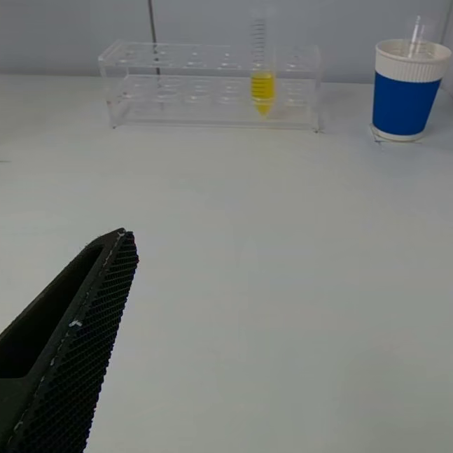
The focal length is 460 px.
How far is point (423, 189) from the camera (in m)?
0.42
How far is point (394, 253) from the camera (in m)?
0.34
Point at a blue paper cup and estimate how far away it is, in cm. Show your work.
Position in the image: (407, 75)
Edge pixels: (408, 141), (413, 58)
Size in pixels = sqrt((413 - 408)^2 + (141 - 58)^2) = 83 px
True size ≈ 8.8 cm
Distance from the camera = focal length * true size / size in pixels = 460 * 8.8 / 83 = 48.8 cm
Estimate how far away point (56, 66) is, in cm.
65.5
